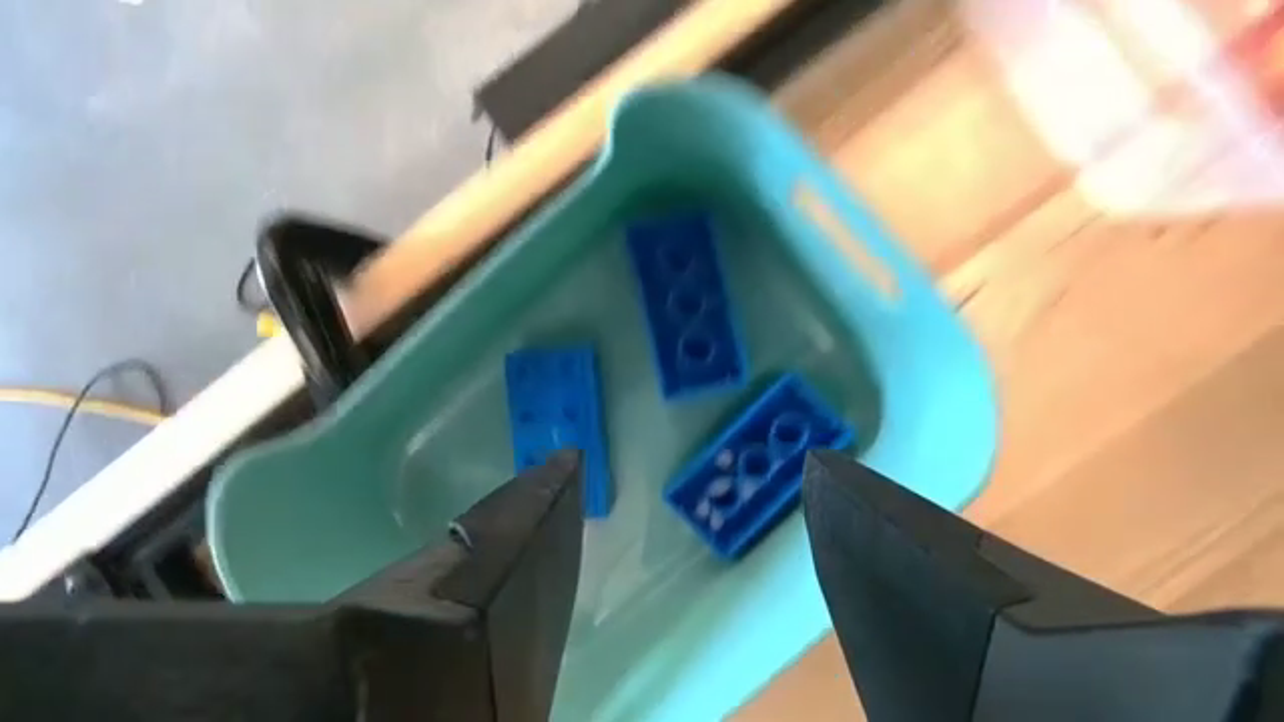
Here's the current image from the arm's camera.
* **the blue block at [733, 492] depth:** 23.4 centimetres.
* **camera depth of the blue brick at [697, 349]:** 23.2 centimetres.
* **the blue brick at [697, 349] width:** 2.9 centimetres.
